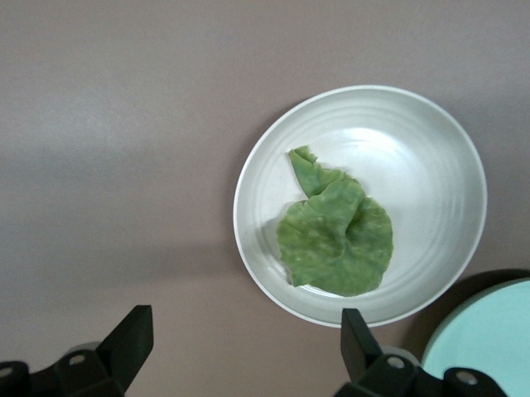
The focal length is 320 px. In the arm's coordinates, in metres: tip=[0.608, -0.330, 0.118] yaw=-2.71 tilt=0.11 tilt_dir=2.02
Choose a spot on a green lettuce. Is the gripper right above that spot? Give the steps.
Green lettuce: at (334, 235)
Going straight down, the gripper lands at: (255, 249)
Offset right in the image: about 0.064 m
Offset up in the image: about 0.015 m
Image right, in the arm's axes = (cos(yaw), sin(yaw)) = (cos(-2.71), sin(-2.71)) = (-0.908, -0.418)
Image up, in the arm's axes = (-sin(yaw), cos(yaw)) = (0.418, -0.908)
Move = offset right * image right + offset up * image up = 0.064 * (-0.908, -0.418) + 0.015 * (0.418, -0.908) = (-0.052, -0.040) m
Goal = tip + move = (0.608, -0.330) + (-0.052, -0.040) = (0.556, -0.370) m
Length of the move = sqrt((-0.052)^2 + (-0.040)^2) = 0.066 m
Lined up (within 0.02 m)? 0.066 >= 0.02, so no
